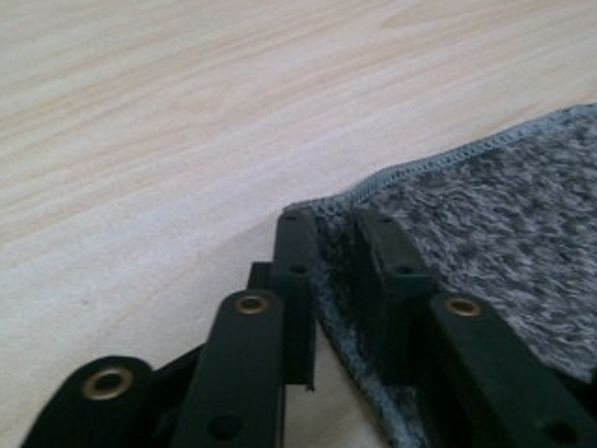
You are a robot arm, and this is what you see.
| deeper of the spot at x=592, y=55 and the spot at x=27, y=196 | the spot at x=592, y=55 |
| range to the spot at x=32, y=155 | 12.3 cm |
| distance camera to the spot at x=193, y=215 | 11.9 cm |
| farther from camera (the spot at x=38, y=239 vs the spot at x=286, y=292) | the spot at x=38, y=239 |
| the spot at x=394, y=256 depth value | 7.9 cm |
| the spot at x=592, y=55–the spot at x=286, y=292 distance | 16.6 cm |
